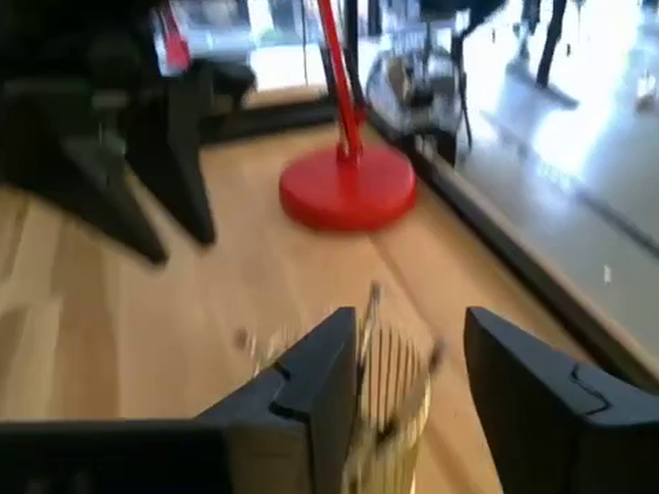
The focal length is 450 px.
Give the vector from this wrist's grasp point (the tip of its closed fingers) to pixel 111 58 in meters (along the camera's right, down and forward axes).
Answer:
(-0.116, -0.101, 0.095)

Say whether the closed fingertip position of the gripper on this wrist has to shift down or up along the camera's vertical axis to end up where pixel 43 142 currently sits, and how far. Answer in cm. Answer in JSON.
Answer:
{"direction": "up", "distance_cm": 5.8}

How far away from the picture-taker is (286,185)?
461mm

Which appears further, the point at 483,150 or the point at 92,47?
the point at 483,150

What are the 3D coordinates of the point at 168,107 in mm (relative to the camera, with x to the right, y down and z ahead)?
(-73, -64, 211)

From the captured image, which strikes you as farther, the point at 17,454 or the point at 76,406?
the point at 76,406

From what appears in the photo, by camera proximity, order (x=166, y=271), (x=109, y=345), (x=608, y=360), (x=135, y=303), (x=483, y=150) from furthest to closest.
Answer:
1. (x=483, y=150)
2. (x=166, y=271)
3. (x=135, y=303)
4. (x=109, y=345)
5. (x=608, y=360)

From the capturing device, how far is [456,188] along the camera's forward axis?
1.517 feet

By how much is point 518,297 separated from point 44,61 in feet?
1.122

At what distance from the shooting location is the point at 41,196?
0.194m

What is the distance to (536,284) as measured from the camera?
1.168 ft

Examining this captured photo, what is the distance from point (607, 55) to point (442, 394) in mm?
4134

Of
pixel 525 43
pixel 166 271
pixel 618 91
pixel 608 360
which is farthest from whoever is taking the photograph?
pixel 525 43

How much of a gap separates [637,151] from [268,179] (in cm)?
254.0

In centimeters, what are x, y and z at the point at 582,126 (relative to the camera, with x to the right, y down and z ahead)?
(153.4, -72.8, 254.1)

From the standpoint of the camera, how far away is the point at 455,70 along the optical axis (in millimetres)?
2718

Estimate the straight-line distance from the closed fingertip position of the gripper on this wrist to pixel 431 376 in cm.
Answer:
22.0

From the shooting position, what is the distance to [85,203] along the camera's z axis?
0.614 feet

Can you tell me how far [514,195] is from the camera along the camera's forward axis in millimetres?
2018

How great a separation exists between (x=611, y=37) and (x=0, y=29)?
4.549 m

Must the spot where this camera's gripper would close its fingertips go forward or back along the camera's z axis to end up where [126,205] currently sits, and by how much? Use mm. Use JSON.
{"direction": "forward", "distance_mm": 78}

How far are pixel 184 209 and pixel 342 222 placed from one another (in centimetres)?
23.1

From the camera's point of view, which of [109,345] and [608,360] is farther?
[109,345]

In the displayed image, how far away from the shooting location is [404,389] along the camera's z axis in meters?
0.202

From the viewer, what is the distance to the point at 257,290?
0.387m

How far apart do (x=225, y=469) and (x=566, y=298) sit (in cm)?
35.8

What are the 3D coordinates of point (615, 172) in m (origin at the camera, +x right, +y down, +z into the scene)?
(1.463, -0.383, 2.126)
